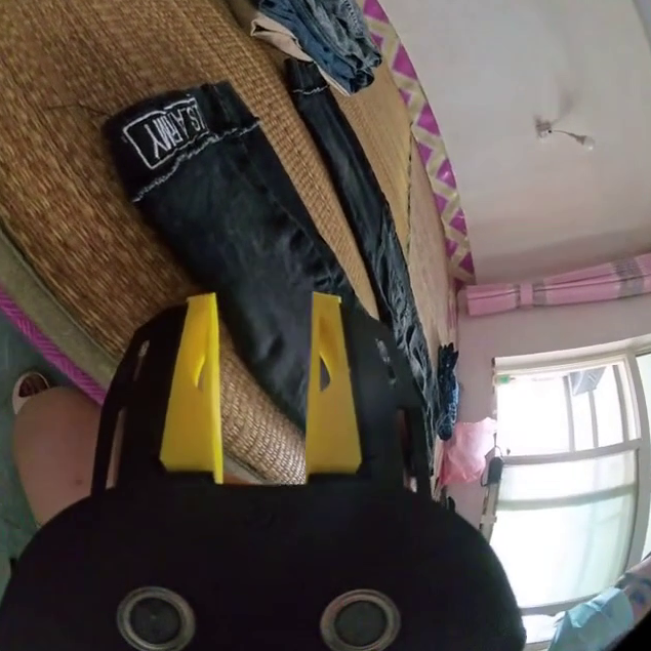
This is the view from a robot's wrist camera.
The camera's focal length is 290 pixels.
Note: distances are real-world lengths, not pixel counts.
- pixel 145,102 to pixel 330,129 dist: 0.375 m
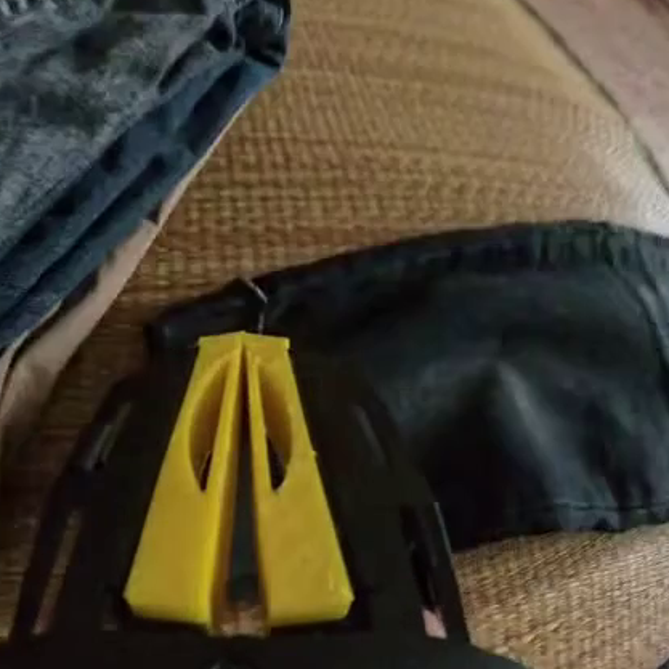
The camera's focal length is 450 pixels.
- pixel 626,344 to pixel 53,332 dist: 0.371 m
